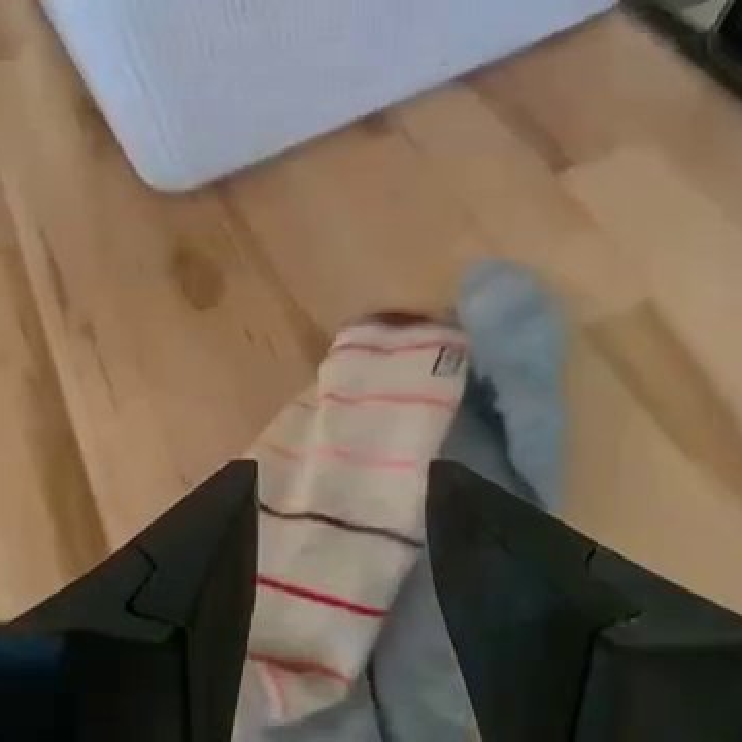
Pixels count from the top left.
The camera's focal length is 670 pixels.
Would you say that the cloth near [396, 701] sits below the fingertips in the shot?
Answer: yes
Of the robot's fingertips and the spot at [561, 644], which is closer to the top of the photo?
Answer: the robot's fingertips
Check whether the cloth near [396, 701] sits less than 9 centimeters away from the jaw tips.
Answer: no
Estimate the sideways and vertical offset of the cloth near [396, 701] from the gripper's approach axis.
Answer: 2.0 centimeters to the right, then 9.5 centimeters down
